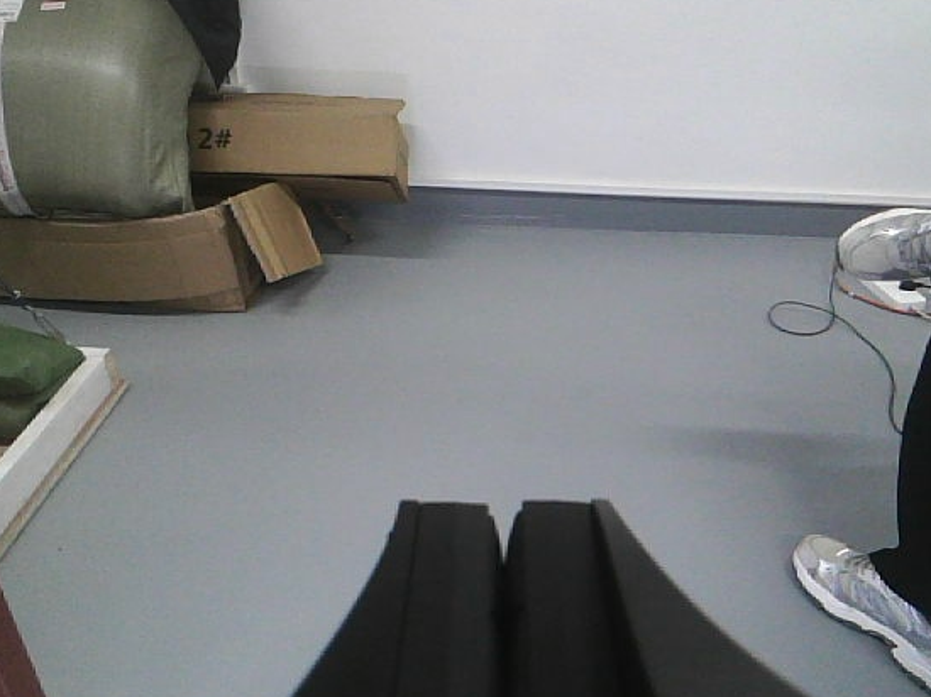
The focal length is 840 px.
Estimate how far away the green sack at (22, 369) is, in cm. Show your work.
True size ≈ 18.5 cm
Endpoints: (22, 330), (22, 428)
Apparent size = 428 − 330 = 98 px
Depth = focal length × true size / apparent size = 840 × 18.5 / 98 = 158.6 cm
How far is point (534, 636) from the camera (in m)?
0.094
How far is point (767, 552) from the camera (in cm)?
136.2
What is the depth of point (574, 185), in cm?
235.8
